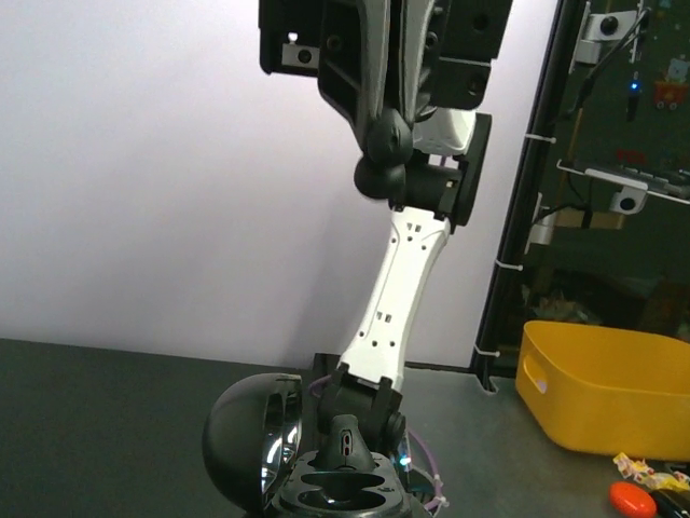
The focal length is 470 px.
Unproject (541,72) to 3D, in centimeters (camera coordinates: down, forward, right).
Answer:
(-27.6, 69.9, 29.2)

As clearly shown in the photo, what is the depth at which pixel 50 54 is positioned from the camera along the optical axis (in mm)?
656

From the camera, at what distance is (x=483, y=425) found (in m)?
0.69

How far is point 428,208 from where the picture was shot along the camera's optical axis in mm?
513

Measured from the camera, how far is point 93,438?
55.3 cm

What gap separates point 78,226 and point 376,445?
1.891 ft

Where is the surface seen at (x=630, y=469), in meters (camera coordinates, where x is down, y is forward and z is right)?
(0.279, 0.617, 0.377)

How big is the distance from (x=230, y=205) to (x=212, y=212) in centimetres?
2.9

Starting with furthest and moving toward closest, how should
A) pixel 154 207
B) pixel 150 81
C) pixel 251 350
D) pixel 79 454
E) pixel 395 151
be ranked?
1. pixel 251 350
2. pixel 154 207
3. pixel 150 81
4. pixel 79 454
5. pixel 395 151

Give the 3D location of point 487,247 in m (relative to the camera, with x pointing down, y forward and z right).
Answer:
(-0.019, 0.780, 0.236)

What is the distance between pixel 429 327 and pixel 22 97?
727mm

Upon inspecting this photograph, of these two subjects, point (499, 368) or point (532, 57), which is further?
point (499, 368)

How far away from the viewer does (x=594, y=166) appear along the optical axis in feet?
2.24

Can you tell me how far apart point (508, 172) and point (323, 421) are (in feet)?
1.62

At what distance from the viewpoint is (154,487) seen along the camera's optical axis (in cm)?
49.8

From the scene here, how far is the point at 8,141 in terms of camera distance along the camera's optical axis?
2.254ft

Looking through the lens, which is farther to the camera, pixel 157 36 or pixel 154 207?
pixel 154 207

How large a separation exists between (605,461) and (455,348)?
0.912ft

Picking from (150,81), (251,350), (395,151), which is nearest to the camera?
(395,151)

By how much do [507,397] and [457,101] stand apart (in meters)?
0.68

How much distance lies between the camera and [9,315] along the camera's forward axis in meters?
0.76

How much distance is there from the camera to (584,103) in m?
0.70

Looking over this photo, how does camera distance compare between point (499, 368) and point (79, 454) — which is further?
point (499, 368)
